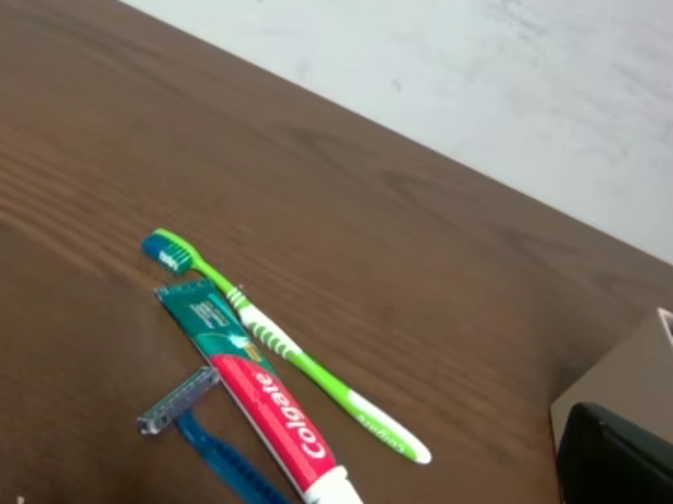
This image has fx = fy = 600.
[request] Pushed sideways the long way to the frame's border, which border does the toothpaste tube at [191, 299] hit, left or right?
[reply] Right.
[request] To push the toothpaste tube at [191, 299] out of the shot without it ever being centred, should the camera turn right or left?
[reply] Right.
